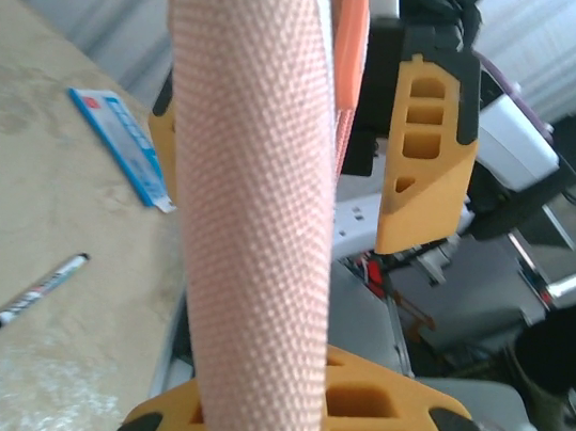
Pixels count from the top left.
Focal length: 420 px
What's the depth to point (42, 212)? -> Roughly 39.4 centimetres.
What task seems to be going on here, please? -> The gripper seems to be picking up or moving a pale pink, woven-looking item.
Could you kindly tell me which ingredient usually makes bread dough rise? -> Yeast
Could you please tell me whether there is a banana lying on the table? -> No, there is no banana on the table.
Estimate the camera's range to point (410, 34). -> Roughly 15.3 centimetres.
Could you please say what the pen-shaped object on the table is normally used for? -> It looks like a marker, which is normally used for writing or drawing.
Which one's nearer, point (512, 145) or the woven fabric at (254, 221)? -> The woven fabric at (254, 221).
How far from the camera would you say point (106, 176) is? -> Roughly 48.6 centimetres.
